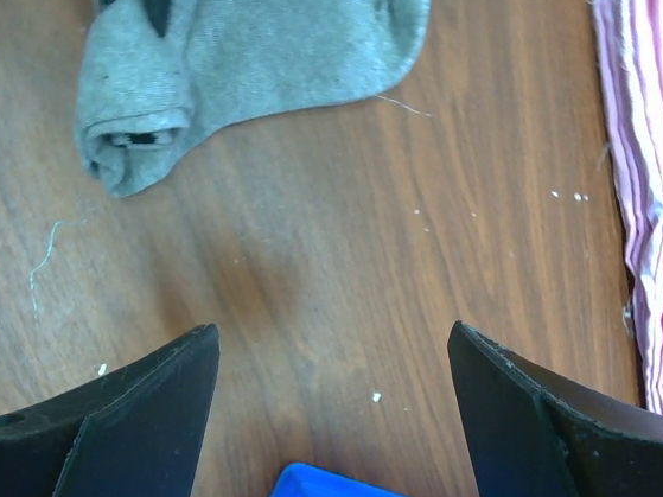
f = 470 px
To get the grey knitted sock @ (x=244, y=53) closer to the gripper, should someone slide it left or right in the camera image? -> right
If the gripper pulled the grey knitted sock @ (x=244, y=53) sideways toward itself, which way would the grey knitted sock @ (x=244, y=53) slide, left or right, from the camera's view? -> right
